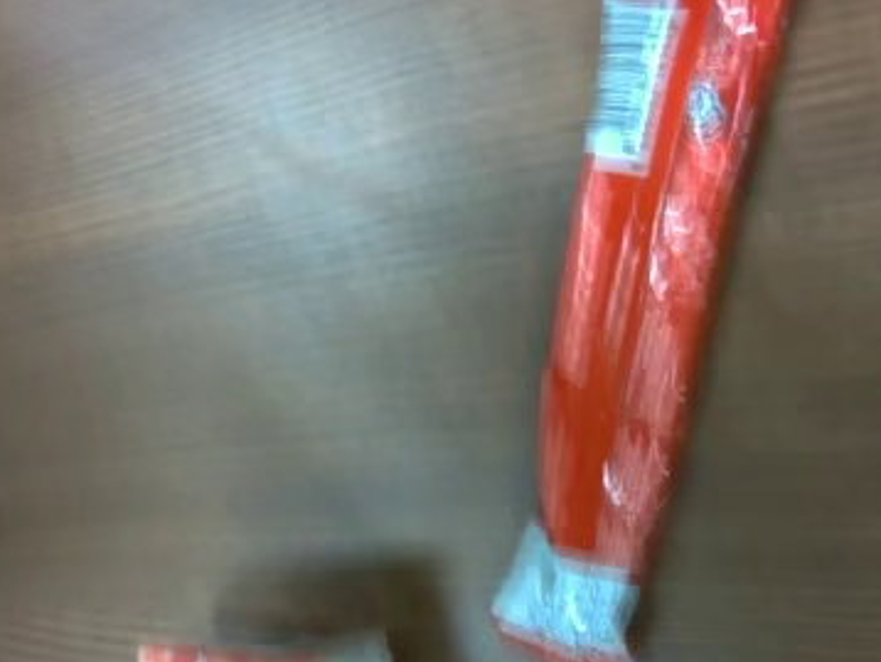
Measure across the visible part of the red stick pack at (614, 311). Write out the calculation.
Actual span: about 3.0 cm
Edge pixels: (560, 302), (706, 328)
Span in pixels = sqrt((706 - 560)^2 + (328 - 302)^2) = 148 px
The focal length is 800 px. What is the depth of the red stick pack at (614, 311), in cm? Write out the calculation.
Depth = focal length * actual span / span in pixels = 800 * 3.0 / 148 = 16.2 cm
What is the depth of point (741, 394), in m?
0.17
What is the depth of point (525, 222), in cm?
17.8
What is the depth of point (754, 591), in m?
0.17
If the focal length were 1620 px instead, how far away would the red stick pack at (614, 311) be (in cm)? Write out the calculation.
Depth = focal length * actual span / span in pixels = 1620 * 3.0 / 148 = 32.8 cm
